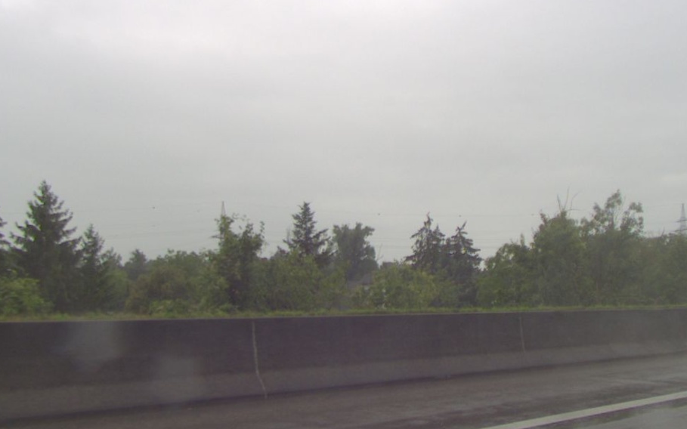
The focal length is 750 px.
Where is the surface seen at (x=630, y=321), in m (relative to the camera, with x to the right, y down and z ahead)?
(6.90, 2.49, 18.11)

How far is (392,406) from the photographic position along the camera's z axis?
390 inches

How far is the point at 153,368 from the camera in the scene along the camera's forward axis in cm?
977

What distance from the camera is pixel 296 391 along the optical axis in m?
11.0

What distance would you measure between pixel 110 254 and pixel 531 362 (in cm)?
3738

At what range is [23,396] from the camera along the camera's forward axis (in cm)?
855

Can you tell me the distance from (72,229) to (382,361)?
37.0 metres

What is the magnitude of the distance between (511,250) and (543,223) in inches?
258

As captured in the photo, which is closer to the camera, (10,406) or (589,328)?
(10,406)

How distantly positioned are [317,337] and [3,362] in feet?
15.9

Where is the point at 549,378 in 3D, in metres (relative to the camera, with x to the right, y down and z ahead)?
(3.74, 2.86, 13.57)

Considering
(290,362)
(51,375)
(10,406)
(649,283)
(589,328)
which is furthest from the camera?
(649,283)

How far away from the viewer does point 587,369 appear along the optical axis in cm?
1490

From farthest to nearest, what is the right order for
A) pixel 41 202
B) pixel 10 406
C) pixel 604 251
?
pixel 41 202 → pixel 604 251 → pixel 10 406

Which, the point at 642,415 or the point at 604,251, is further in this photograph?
the point at 604,251

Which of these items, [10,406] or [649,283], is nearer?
[10,406]

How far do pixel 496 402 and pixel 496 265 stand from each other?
1254 inches

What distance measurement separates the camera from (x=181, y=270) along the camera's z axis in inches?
784

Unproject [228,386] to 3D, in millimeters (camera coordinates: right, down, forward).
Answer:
(-1612, 2320, 10315)

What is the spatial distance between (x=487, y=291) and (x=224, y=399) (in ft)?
101

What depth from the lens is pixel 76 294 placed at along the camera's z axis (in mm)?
44686

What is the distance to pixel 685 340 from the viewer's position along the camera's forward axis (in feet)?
64.3

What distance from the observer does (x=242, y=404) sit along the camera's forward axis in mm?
10206
